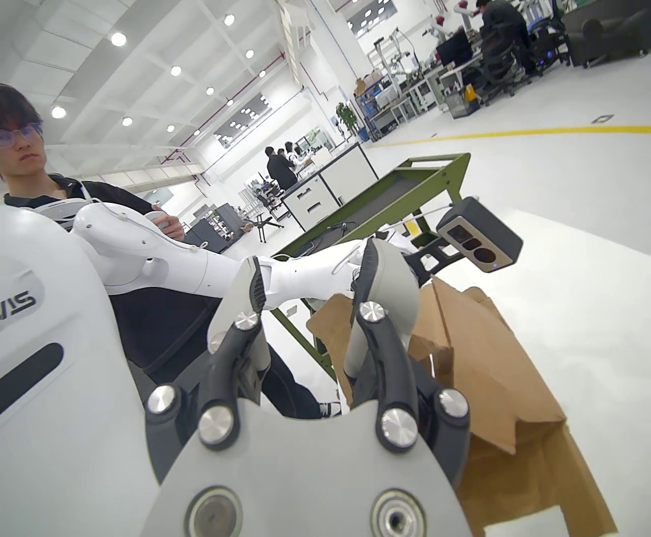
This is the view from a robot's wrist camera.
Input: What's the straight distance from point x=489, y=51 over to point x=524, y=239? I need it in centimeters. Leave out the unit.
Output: 345.7
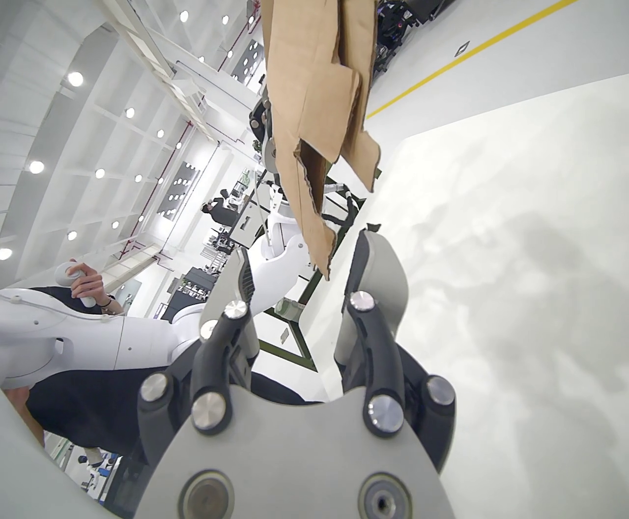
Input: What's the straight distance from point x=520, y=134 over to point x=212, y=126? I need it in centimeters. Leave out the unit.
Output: 645.5
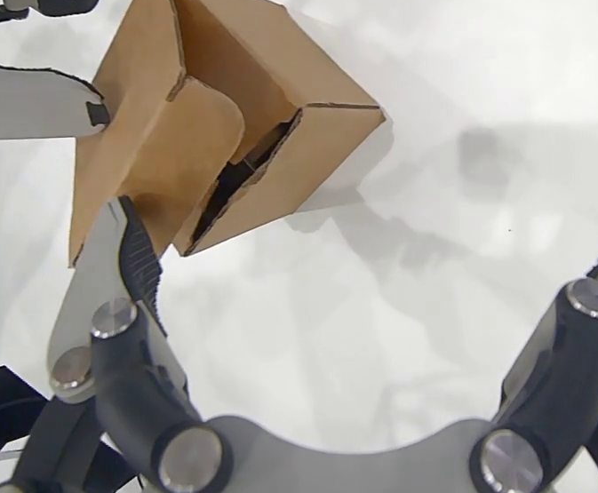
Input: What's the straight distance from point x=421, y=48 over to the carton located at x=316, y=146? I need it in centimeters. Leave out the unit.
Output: 7.0
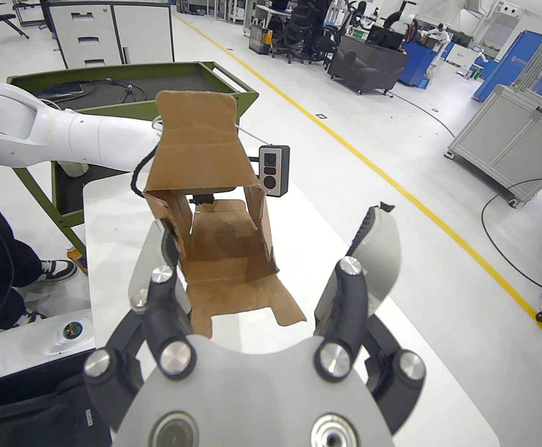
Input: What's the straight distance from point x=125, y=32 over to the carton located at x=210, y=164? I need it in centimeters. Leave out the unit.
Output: 158.3
